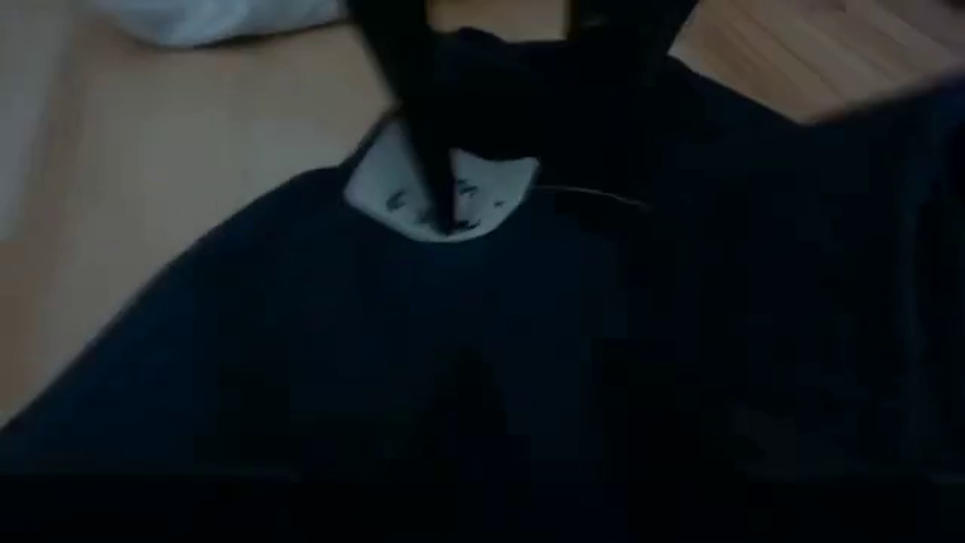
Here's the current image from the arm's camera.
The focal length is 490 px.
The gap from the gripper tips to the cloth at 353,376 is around 4.4 centimetres.
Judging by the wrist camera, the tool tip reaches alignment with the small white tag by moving up.
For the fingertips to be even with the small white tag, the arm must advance 5.0 centimetres.
